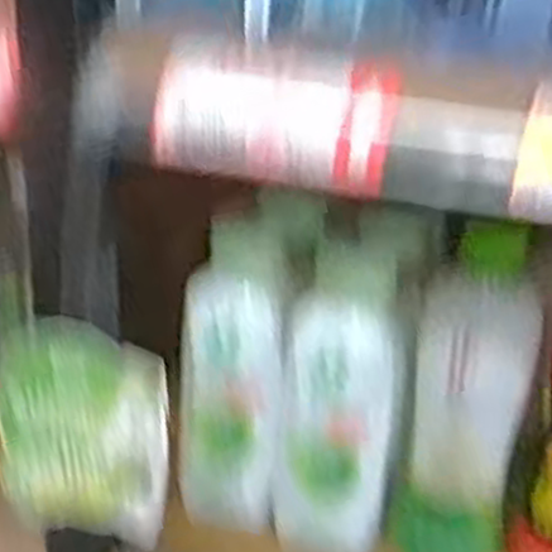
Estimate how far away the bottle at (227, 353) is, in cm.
54.9
